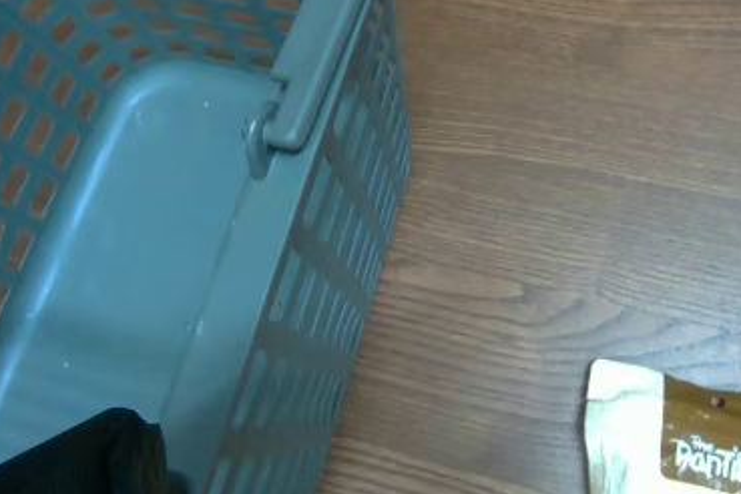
how far sideways is the packet seen at (685, 440) from the tool tip
In inches, please. Round it. Use a full sentence.
Measured sideways from the fingers, the position of the packet seen at (685, 440) is 5 inches right.
how much further forward from the fingertips to the packet seen at (685, 440)
In inches, please. Round it. Use a full sentence.
Counting only the direction the gripper points, the packet seen at (685, 440) is ahead of the jaw tips by 8 inches.
